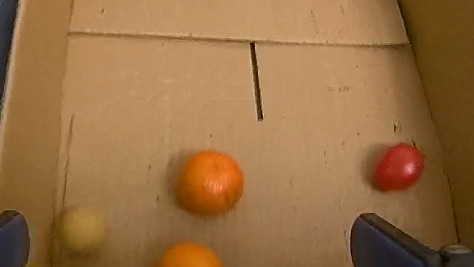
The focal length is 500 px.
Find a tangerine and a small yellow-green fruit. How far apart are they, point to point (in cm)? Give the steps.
Tangerine: pixel (211, 180), depth: about 27.3 cm
Small yellow-green fruit: pixel (82, 230), depth: about 26.5 cm
Gap across the image: about 7.8 cm
Depth gap = 27.3 - 26.5 = 0.8 cm
Total distance = sqrt(gap across the image^2 + depth gap^2) = sqrt(7.8^2 + 0.8^2) = 7.8 cm
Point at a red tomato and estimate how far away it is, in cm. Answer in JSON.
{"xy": [399, 168], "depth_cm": 29.5}
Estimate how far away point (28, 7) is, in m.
0.239
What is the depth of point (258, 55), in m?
0.358
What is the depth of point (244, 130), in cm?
32.8
